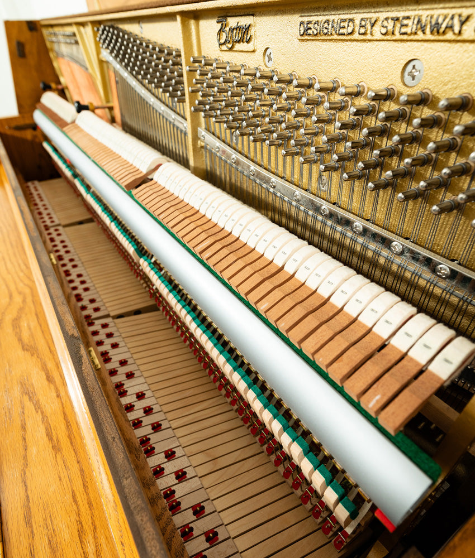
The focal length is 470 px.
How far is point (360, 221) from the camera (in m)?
0.70
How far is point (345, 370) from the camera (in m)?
0.55
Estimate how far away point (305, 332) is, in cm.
60.5
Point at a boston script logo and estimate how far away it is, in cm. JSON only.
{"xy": [233, 33], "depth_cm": 81.6}
